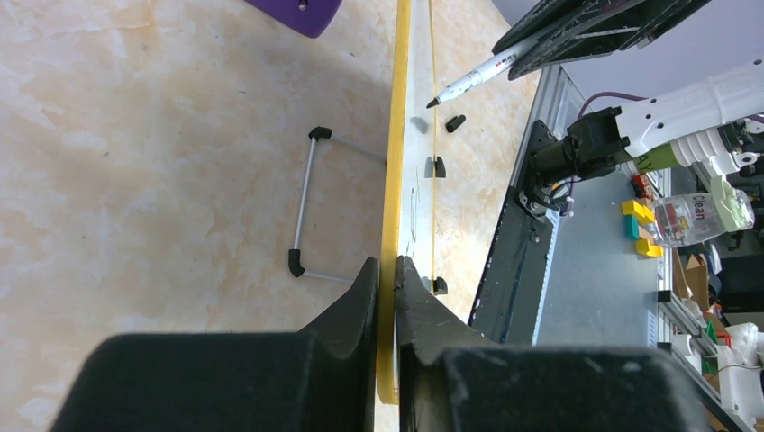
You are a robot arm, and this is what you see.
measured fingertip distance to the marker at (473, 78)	12.9 cm
